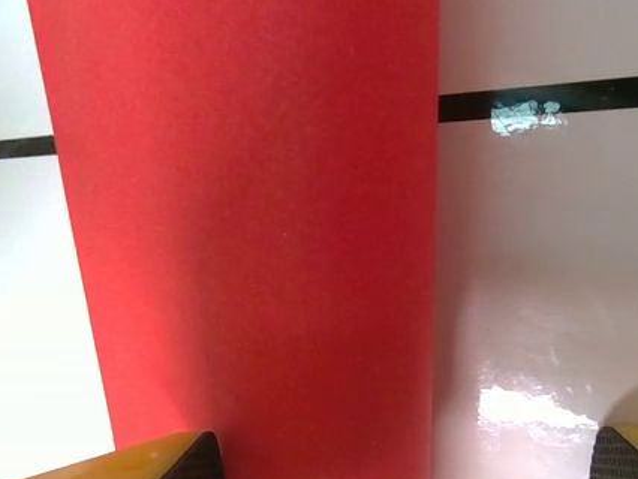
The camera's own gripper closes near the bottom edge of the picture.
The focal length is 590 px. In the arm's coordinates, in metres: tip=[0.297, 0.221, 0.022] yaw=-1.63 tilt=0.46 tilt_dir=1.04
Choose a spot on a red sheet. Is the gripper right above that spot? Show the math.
Red sheet: pixel (235, 29)
Where the gripper would land: (428, 427)
Error right in the image ≈ -0.026 m
Error up in the image ≈ 0.066 m
Image right, in the arm's axes = (cos(yaw), sin(yaw)) = (cos(-1.63), sin(-1.63)) = (-0.059, -0.998)
Image up, in the arm's axes = (-sin(yaw), cos(yaw)) = (0.998, -0.059)
Move = error right × image right + error up × image up = -0.026 × (-0.059, -0.998) + 0.066 × (0.998, -0.059) = (0.067, 0.022) m
Target = tip + move = (0.297, 0.221) + (0.067, 0.022) = (0.364, 0.243) m
Distance to move = √(0.067² + 0.022²) = 0.071 m
Lined up (within 0.02 m)? 0.071 ≥ 0.02, so no
